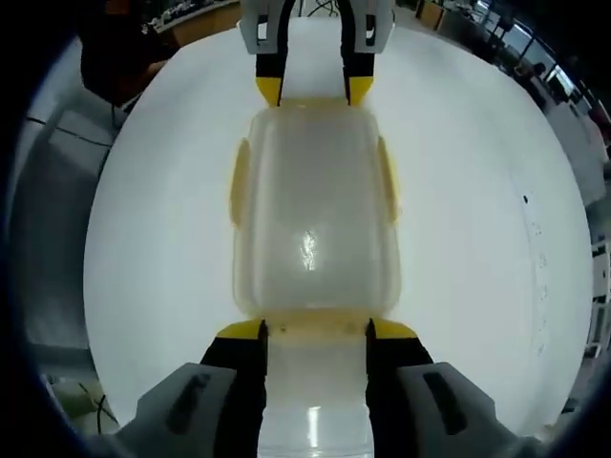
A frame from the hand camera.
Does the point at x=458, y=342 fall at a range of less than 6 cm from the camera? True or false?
false
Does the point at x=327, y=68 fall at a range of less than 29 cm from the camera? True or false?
true
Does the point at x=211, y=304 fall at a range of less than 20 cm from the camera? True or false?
true
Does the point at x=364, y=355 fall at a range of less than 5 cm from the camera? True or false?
false
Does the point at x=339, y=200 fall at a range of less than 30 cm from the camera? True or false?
true
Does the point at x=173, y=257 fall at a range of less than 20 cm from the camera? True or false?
true
